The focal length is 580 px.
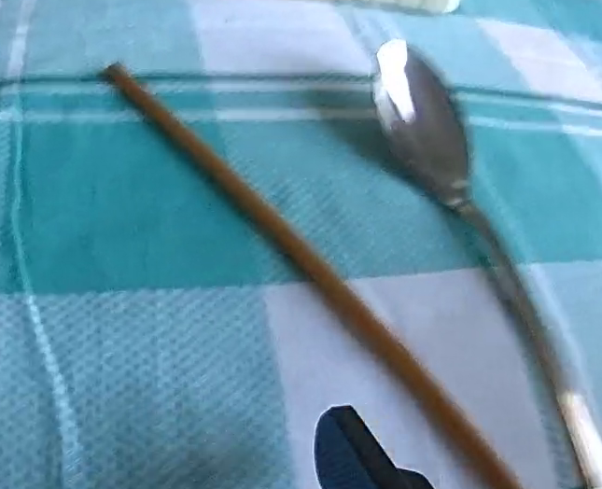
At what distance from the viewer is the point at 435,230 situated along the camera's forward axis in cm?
19.1

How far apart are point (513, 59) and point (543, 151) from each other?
0.079 m

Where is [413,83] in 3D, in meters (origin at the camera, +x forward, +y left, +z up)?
(0.209, -0.044, 0.059)

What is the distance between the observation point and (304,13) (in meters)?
0.266

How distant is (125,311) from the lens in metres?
0.142

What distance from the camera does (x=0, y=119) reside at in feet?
0.574

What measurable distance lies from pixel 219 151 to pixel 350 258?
2.22 inches

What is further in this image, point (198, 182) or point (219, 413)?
point (198, 182)

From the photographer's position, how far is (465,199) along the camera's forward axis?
20.3 cm

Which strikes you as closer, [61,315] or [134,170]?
[61,315]

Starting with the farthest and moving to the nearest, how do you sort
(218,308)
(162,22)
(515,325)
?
(162,22)
(515,325)
(218,308)

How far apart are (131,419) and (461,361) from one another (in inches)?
3.65

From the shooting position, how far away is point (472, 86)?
0.855 feet

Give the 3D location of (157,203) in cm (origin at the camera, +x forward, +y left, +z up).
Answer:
(16.8, 4.3, 1.2)

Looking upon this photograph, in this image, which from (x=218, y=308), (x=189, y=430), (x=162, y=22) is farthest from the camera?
(x=162, y=22)

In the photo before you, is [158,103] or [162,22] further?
[162,22]

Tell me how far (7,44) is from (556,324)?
23.1 centimetres

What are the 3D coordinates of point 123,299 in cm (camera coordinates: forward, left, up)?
(14.5, 4.6, -1.4)

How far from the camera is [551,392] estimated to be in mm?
161

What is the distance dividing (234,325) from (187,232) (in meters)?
0.033

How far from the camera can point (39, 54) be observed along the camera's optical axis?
0.203 m

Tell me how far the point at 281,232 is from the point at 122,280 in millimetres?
48

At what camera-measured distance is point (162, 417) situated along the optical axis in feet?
0.418
